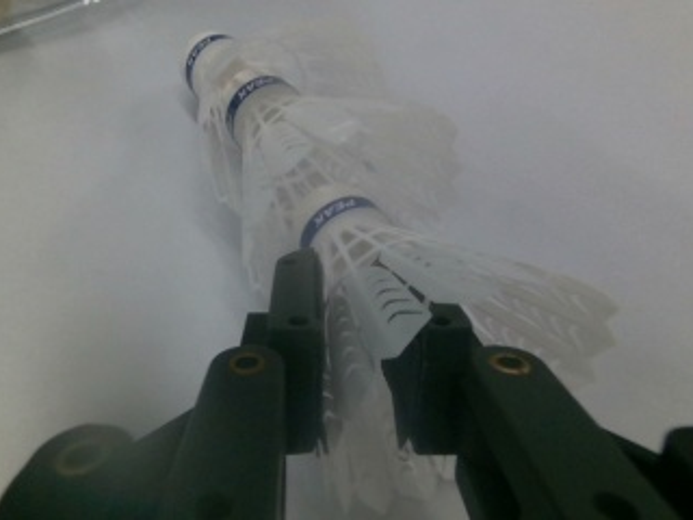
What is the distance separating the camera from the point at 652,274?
0.149m

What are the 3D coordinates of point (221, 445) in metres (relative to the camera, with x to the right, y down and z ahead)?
(-0.014, 0.021, 0.053)

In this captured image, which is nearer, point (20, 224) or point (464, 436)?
point (464, 436)

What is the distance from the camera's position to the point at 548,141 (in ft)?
0.574

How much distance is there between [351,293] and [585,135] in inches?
5.09

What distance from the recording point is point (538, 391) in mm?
66

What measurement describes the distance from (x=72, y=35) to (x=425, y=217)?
0.592 ft

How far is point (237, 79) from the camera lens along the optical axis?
6.36 inches

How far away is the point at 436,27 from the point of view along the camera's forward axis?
207 millimetres

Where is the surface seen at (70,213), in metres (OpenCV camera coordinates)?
(-0.095, -0.016, 0.154)

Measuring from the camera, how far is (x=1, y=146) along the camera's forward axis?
16.9 centimetres

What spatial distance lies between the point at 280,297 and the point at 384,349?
0.066ft

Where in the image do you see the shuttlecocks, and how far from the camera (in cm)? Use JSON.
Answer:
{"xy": [325, 163], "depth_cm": 13.6}

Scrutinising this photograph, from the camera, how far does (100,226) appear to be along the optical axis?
5.98 inches

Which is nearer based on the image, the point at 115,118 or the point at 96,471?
the point at 96,471

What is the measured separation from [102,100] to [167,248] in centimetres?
8.1

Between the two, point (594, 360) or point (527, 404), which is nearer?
point (527, 404)

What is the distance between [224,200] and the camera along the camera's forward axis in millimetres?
159
